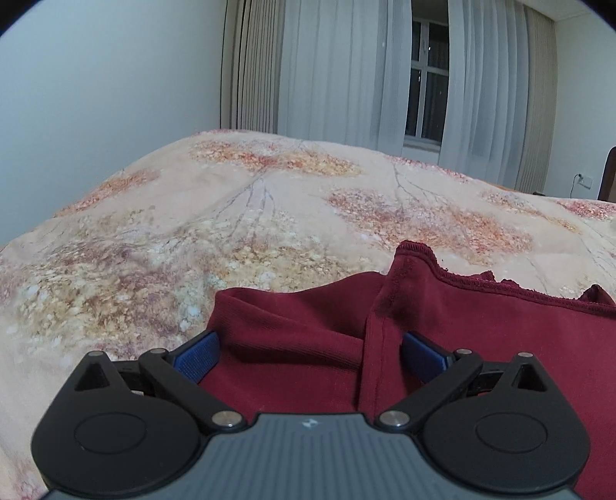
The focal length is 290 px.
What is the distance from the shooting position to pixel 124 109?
3.840ft

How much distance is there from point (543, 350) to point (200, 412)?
0.666 ft

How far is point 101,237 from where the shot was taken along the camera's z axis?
21.7 cm

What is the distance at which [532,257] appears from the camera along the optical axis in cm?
29.6

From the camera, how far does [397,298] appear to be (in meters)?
0.15

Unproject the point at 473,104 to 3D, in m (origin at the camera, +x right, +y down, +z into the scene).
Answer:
(1.495, -1.492, 1.994)

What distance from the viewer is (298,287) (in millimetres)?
194

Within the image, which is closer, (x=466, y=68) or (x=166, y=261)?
(x=166, y=261)

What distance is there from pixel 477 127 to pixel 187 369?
288.3 centimetres

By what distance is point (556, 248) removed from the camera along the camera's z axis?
322 mm

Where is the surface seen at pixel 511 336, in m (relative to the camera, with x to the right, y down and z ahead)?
(0.134, 0.047, 0.152)

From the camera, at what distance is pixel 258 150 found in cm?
48.6

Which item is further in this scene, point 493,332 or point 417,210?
point 417,210

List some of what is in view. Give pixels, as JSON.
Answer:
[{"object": "maroon garment", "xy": [481, 346]}, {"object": "window", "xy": [427, 77]}]

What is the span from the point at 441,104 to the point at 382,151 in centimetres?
122.2

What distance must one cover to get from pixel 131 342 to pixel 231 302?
6.1 centimetres

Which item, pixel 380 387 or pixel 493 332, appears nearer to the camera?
pixel 380 387

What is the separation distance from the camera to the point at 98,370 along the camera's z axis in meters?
0.07
